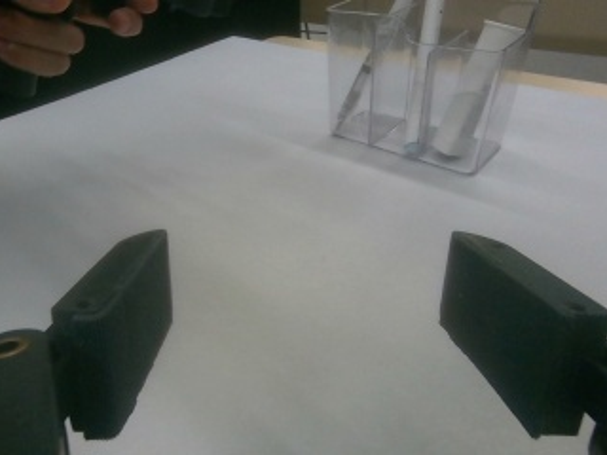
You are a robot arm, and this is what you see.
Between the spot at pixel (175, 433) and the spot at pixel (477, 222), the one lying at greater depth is the spot at pixel (477, 222).
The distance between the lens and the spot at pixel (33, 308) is 22.3 cm.
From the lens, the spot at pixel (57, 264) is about 25.1 cm away.
